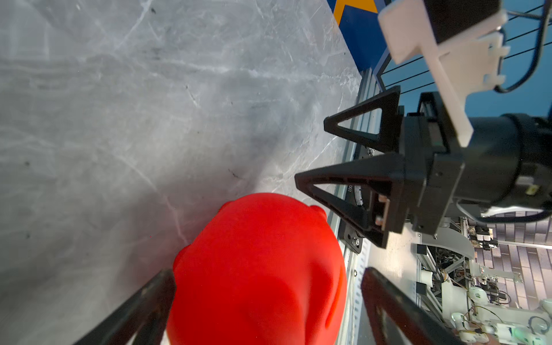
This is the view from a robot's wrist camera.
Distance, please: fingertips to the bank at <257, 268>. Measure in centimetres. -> Roughly 0.8 centimetres.
